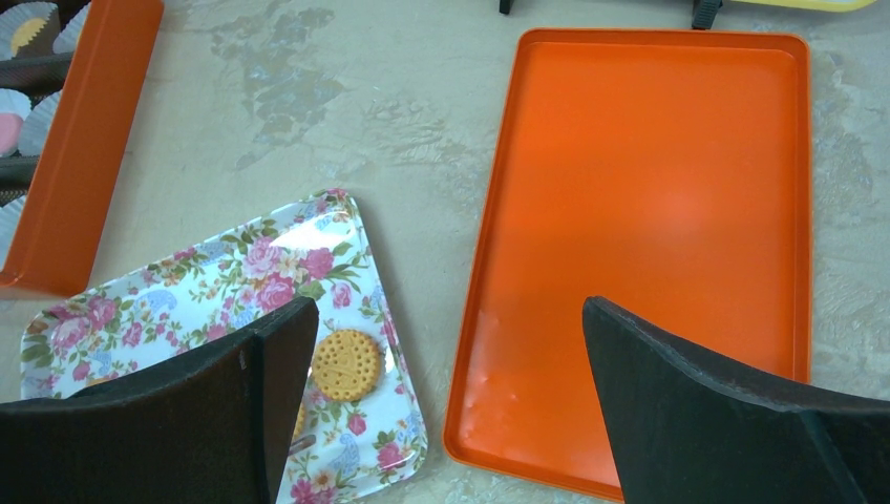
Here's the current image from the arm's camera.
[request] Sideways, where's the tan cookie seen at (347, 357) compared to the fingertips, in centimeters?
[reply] left by 6.9
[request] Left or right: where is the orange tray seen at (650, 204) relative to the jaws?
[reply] right
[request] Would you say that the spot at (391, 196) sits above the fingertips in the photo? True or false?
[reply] true
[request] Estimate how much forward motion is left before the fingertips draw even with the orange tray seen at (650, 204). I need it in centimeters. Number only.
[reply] 14.2
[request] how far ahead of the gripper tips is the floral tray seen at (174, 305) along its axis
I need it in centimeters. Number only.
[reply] 11.3
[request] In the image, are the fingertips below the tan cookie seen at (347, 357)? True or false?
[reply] false
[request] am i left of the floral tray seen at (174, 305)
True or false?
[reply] false
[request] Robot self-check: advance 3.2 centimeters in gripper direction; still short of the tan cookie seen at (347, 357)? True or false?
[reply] true
